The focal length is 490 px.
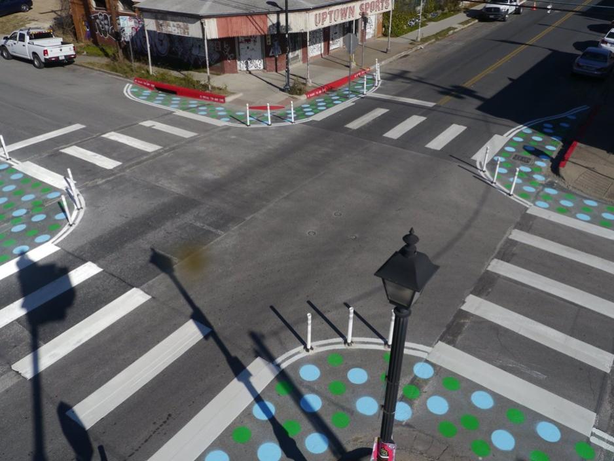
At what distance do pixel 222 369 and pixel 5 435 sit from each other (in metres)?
3.66

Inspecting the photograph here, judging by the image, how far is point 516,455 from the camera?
7812 millimetres

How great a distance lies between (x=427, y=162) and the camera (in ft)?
57.1

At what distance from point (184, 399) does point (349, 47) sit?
1793 centimetres

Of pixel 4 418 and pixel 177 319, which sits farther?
pixel 177 319

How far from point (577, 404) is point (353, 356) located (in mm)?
4036

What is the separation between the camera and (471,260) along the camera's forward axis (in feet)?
40.8

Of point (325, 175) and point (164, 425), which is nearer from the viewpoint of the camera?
point (164, 425)

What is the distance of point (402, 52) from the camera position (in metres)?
31.3

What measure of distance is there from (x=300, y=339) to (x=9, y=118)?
60.5 ft

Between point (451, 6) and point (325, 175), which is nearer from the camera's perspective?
point (325, 175)

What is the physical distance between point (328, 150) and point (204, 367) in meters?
10.8

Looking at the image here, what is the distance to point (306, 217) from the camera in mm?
14102

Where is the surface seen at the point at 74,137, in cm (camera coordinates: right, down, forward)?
(-916, -365, 1931)

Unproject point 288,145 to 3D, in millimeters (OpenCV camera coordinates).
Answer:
(-710, -3226, 18672)

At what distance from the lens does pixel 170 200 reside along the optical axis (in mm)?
14914

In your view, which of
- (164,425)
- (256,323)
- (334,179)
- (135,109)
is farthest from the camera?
(135,109)

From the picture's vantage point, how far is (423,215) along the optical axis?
14.2 meters

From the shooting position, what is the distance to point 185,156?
697 inches

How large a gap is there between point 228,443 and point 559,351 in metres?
6.63

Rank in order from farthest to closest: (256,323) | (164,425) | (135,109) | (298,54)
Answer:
1. (298,54)
2. (135,109)
3. (256,323)
4. (164,425)

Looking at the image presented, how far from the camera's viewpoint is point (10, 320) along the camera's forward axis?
1048 centimetres

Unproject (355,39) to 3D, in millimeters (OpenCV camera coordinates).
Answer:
(2156, -8550, 21984)
